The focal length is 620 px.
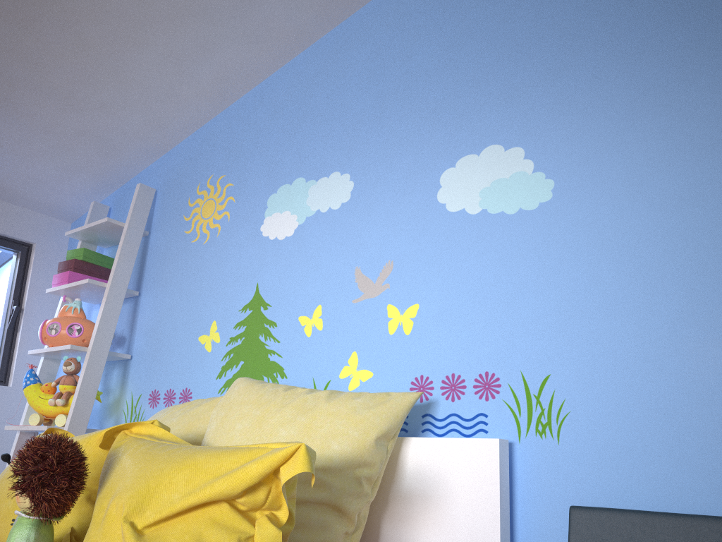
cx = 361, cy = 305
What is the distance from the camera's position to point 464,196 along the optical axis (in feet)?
5.72

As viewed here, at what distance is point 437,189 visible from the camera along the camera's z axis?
1805mm

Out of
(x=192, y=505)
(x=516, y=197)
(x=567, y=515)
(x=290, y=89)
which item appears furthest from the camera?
(x=290, y=89)

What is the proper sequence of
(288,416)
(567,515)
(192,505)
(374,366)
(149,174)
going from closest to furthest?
(192,505) < (567,515) < (288,416) < (374,366) < (149,174)

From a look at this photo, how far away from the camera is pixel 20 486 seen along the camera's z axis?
1.20 meters

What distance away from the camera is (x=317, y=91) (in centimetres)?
222

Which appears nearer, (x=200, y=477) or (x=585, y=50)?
(x=200, y=477)

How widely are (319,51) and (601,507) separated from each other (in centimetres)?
176

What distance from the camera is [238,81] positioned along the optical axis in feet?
7.92

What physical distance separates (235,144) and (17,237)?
4.17 ft

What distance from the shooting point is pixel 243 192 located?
7.73ft

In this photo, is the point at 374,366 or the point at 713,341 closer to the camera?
the point at 713,341

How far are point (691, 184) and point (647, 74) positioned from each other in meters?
0.31

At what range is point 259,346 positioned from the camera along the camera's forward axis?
2.12m

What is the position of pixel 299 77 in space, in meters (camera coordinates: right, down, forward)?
(-0.23, -0.84, 2.30)

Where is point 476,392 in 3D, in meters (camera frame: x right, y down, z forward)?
(0.30, 0.22, 1.59)

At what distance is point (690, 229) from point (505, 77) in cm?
68

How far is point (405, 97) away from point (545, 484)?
122 centimetres

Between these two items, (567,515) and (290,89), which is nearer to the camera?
(567,515)

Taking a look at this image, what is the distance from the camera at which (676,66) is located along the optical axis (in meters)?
1.46

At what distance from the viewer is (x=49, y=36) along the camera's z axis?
2.10 metres

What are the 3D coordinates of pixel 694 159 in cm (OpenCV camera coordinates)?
(74, -33, 139)

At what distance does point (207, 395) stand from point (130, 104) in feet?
3.89
